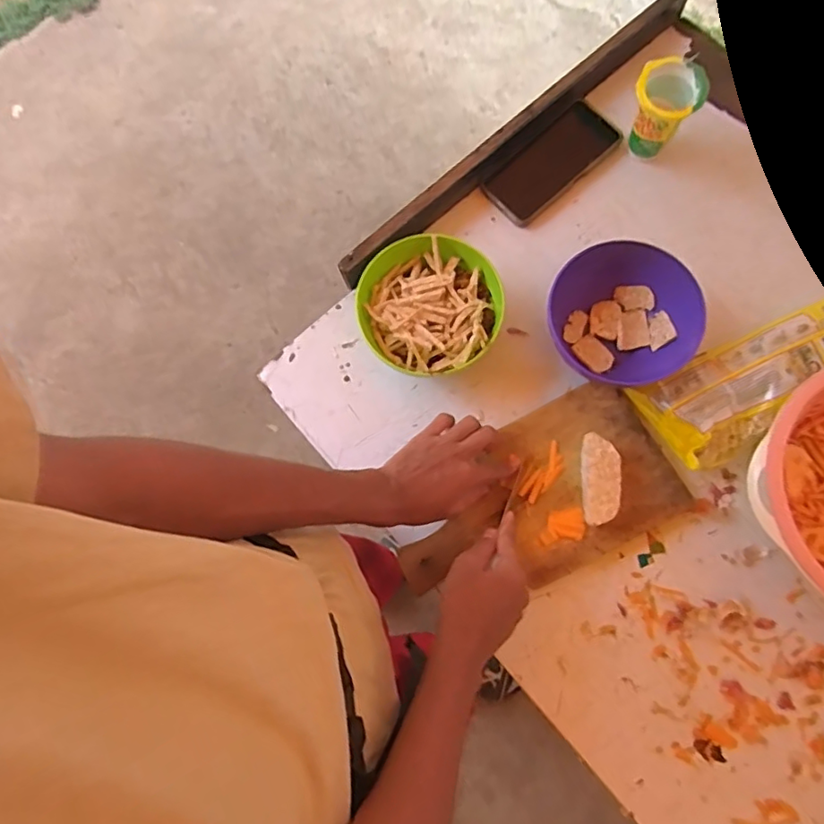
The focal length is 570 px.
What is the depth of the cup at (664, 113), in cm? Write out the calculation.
Opposite edges: (703, 67), (628, 147)
True size ≈ 12.2 cm
Apparent size = √((703 - 628)² + (147 - 67)²) = 110 px
Distance = focal length × true size / apparent size = 570 × 12.2 / 110 = 63.2 cm
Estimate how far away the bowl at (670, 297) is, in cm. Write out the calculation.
Opposite edges: (546, 313), (706, 313)
True size ≈ 16.7 cm
Apparent size = 706 - 546 = 160 px
Distance = focal length × true size / apparent size = 570 × 16.7 / 160 = 59.5 cm
